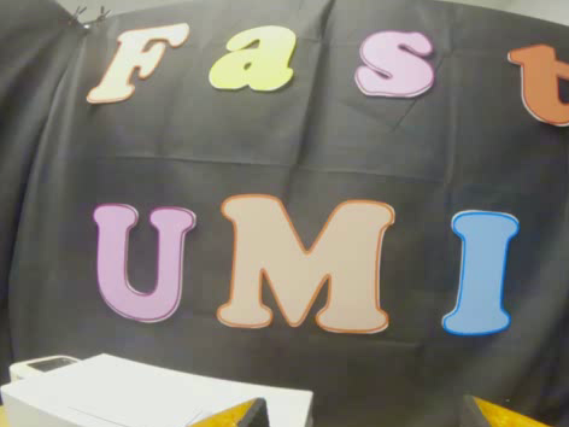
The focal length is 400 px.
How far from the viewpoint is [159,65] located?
38.08 inches

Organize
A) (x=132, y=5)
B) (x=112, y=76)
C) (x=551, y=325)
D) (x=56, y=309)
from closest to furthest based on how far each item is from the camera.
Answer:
(x=551, y=325) < (x=56, y=309) < (x=112, y=76) < (x=132, y=5)

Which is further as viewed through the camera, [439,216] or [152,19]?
[152,19]

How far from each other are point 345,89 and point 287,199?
0.33 meters

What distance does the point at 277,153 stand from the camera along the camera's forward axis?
0.88 m

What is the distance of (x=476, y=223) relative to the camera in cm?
76.8

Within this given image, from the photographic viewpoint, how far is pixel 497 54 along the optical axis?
0.83 m

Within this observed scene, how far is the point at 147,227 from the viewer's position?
0.88 meters

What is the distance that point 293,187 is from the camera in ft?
2.83

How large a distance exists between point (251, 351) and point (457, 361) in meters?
0.46

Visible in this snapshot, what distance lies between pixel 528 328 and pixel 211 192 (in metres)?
0.81

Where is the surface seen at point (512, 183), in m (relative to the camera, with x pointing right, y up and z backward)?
(0.514, 0.086, -0.768)

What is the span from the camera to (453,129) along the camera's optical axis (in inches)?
32.07

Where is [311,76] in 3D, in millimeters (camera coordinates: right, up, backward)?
(53, 384, -905)

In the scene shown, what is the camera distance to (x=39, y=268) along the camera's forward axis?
2.748ft

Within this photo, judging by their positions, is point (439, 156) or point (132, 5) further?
point (132, 5)

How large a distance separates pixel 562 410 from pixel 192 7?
1.66 metres

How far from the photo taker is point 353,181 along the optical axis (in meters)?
0.84

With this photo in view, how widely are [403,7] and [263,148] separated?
61.5 centimetres

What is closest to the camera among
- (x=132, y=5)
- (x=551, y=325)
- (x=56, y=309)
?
(x=551, y=325)

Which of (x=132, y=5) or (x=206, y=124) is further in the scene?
(x=132, y=5)

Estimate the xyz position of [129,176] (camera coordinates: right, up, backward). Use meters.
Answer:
(-0.390, 0.107, -0.908)

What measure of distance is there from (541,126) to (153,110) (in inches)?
38.55
